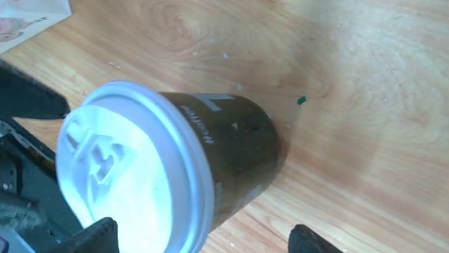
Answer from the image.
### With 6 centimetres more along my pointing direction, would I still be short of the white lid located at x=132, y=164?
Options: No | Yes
No

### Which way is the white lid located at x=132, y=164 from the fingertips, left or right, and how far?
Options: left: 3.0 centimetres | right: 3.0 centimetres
left: 3.0 centimetres

